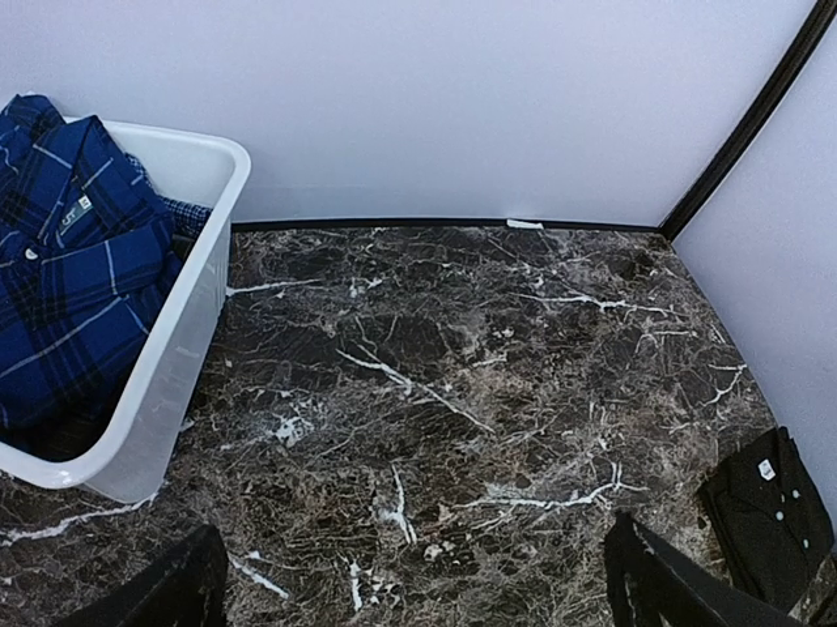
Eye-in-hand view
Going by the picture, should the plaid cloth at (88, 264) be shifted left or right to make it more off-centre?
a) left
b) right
a) left
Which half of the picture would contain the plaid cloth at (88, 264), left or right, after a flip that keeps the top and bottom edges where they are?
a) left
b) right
b) right
